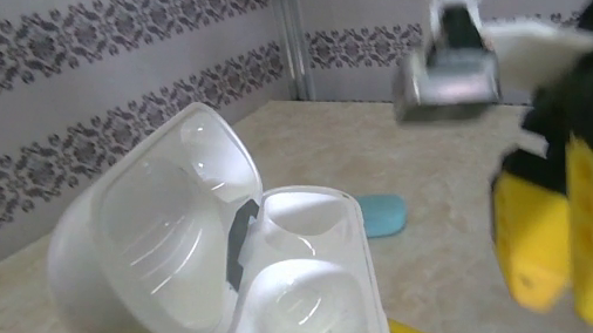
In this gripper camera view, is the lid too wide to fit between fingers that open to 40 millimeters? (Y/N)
N.
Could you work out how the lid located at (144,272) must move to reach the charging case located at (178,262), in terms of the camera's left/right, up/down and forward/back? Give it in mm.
right 3, up 0, forward 6
